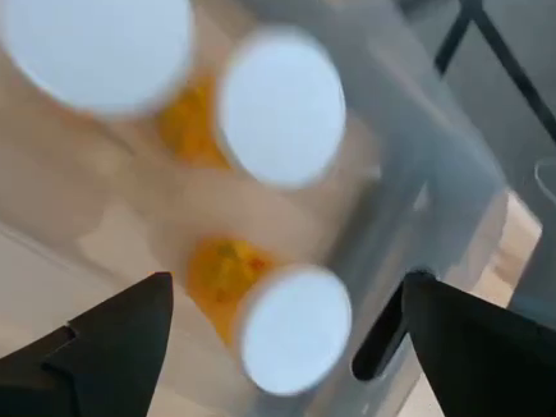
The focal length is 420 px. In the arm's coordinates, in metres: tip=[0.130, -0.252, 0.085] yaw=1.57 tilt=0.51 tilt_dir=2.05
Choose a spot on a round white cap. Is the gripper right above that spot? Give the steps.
Round white cap: at (295, 312)
Where the gripper would land: (187, 231)
Error right in the image ≈ 0.015 m
Error up in the image ≈ -0.017 m
Image right, in the arm's axes = (cos(yaw), sin(yaw)) = (cos(1.57), sin(1.57)) = (0.001, 1.000)
Image up, in the arm's axes = (-sin(yaw), cos(yaw)) = (-1.000, 0.001)
Move = error right * image right + error up * image up = 0.015 * (0.001, 1.000) + (-0.017) * (-1.000, 0.001) = (0.017, 0.015) m
New position = tip + move = (0.130, -0.252) + (0.017, 0.015) = (0.147, -0.237) m
Length of the move = sqrt(0.017^2 + 0.015^2) = 0.023 m
Lined up (within 0.02 m)? 0.023 >= 0.02, so no
